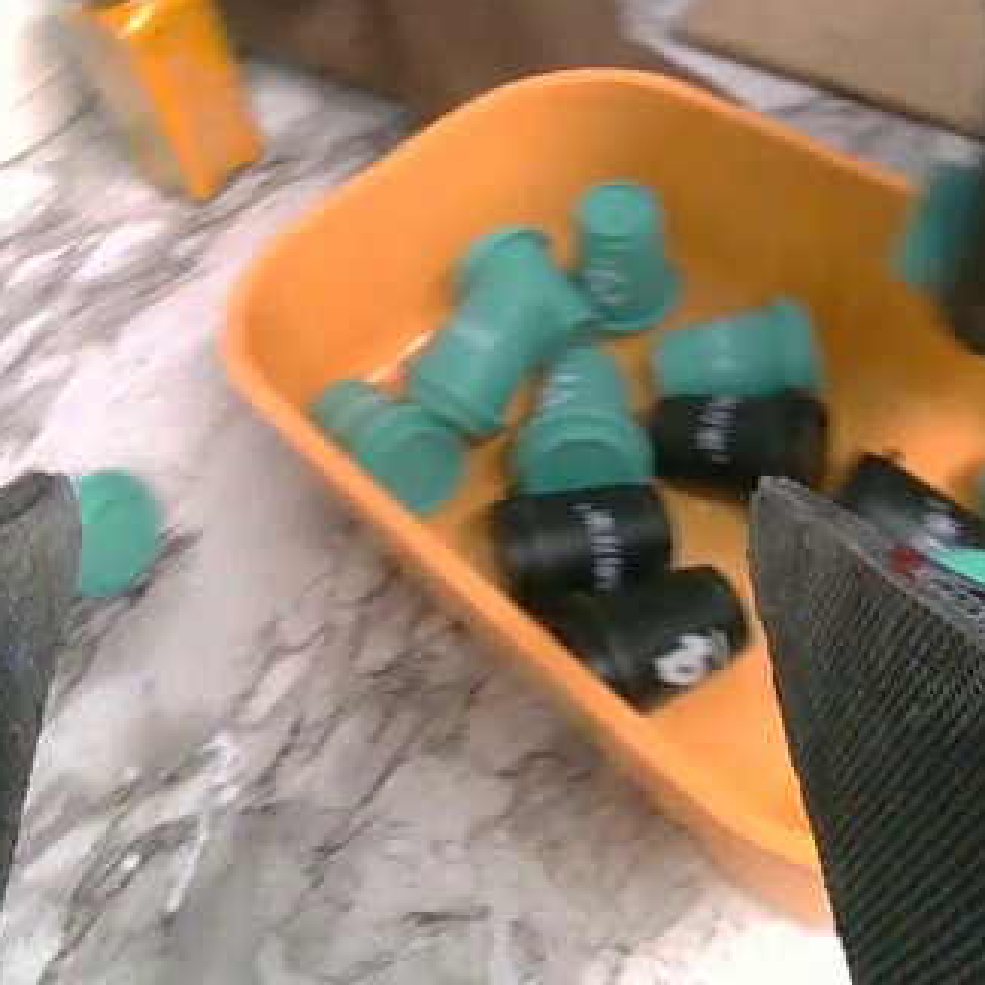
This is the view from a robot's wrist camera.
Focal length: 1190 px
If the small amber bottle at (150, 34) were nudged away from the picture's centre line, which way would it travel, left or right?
left
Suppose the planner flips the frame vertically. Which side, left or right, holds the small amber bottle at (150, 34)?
left
